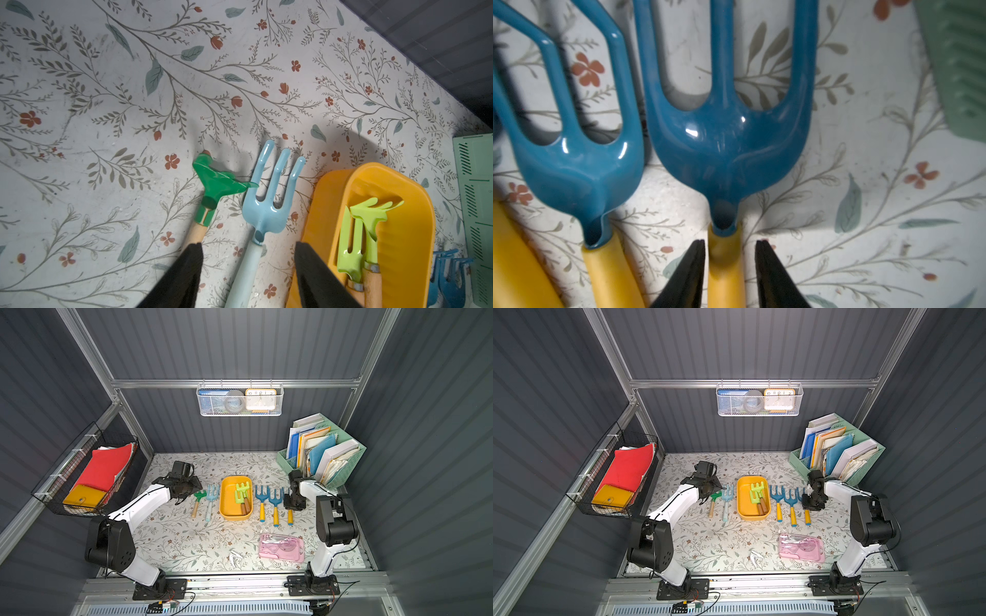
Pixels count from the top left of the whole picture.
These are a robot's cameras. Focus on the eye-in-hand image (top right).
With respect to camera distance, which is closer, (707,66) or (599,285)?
(707,66)

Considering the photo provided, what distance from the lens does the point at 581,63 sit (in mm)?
80

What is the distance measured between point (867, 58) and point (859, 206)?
7.0 cm

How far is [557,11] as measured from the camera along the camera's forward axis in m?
0.074

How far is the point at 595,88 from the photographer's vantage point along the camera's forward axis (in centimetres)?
8.4

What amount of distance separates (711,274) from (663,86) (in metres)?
0.094

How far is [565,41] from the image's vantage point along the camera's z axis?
0.078m

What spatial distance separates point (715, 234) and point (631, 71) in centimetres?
8.2

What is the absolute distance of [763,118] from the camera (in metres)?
0.080

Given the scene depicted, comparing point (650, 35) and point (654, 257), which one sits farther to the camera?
point (654, 257)

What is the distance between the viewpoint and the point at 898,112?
7.8 centimetres

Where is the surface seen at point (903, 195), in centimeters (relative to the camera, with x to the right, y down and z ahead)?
(9.0, 2.2, 9.1)

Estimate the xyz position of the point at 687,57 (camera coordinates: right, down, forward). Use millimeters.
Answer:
(-20, -39, 77)

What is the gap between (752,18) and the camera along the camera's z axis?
0.071 m

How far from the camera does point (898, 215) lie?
0.095 m

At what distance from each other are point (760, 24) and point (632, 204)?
11.2cm
